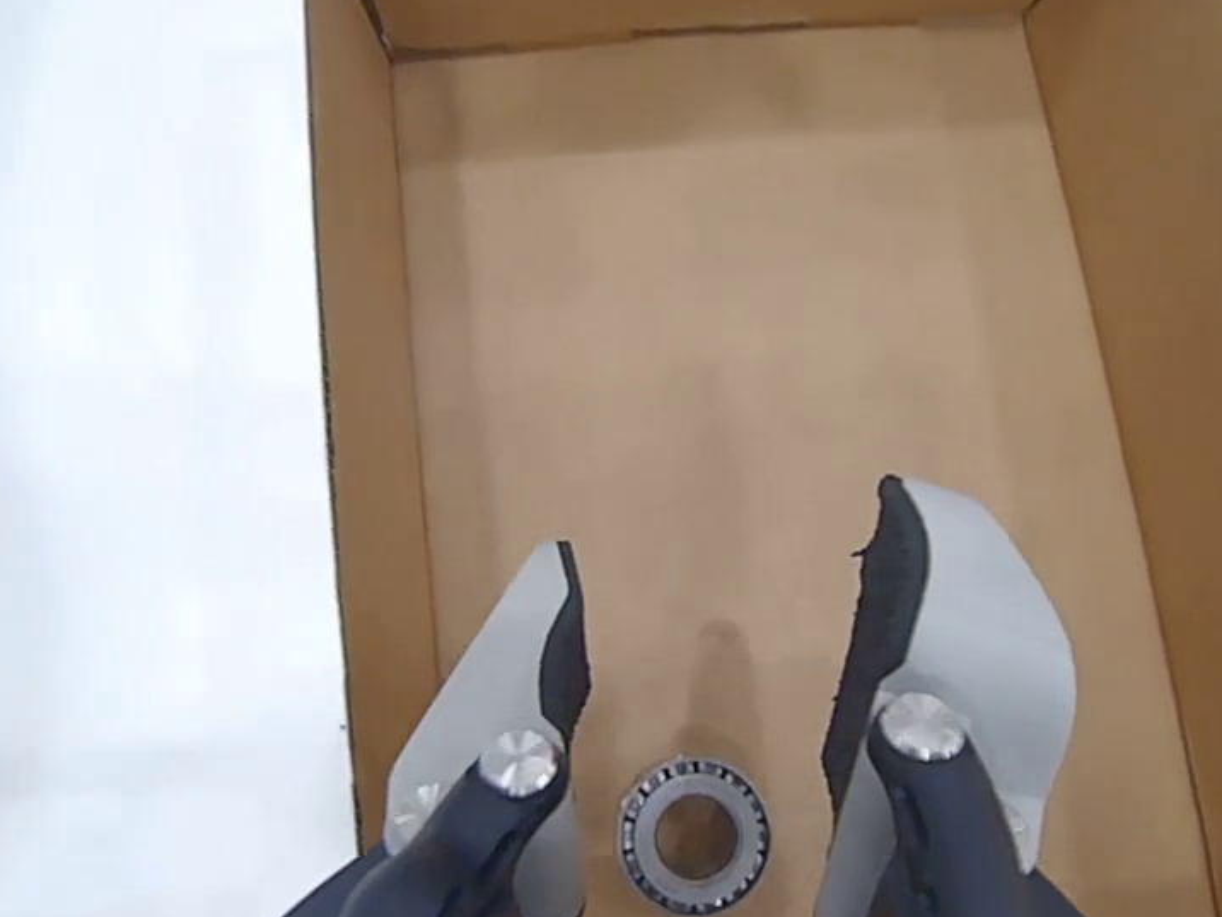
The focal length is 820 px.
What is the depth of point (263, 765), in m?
0.207
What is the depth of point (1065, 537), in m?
0.225
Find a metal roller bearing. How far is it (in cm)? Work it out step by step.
Pixel: (695, 823)
Opposite edges: (688, 913), (701, 759)
Size in the image = sqrt((701 - 688)**2 + (913 - 759)**2) = 155 px
Real size ~ 3.5 cm
Distance from the camera = focal length * real size / size in the image = 820 * 3.5 / 155 = 18.5 cm
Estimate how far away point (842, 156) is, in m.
0.239
